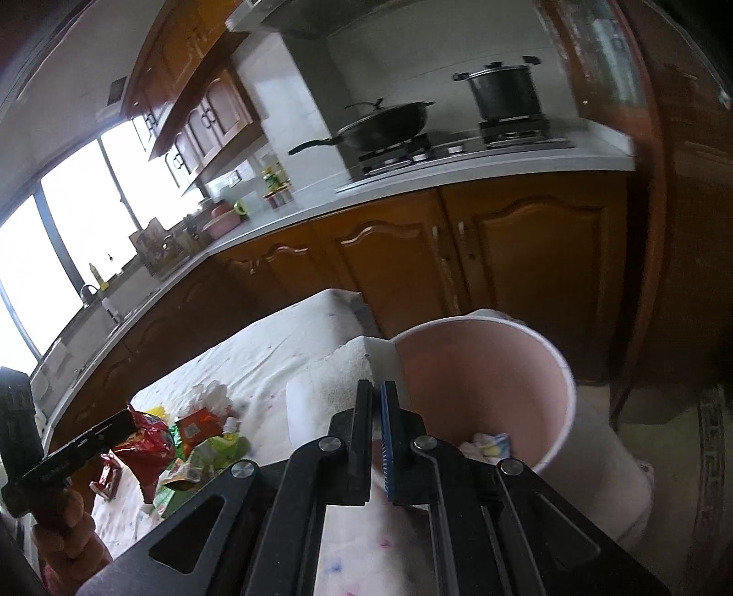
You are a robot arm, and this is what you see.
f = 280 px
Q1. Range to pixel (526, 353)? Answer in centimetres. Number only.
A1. 25.4

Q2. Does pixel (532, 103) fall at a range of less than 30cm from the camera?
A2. No.

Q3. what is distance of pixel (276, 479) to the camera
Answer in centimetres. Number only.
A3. 6.9

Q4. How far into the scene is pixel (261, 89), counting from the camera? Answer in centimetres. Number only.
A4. 84.8

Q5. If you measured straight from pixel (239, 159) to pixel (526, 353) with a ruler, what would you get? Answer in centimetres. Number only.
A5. 193.3

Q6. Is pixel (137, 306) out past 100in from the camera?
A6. No.

